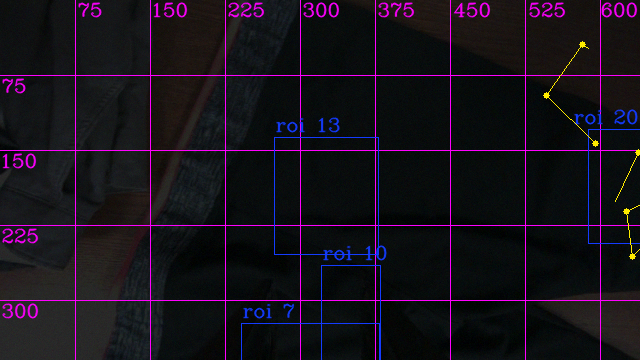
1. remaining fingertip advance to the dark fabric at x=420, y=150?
Roughly 20.0 cm ahead of the tips.
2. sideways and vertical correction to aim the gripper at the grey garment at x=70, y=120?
It needs 15.8 cm to the left and 1.7 cm up.
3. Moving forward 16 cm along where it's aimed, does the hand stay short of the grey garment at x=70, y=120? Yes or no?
no
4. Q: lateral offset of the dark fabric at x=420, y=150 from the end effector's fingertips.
About 8.8 cm to the right, I think.
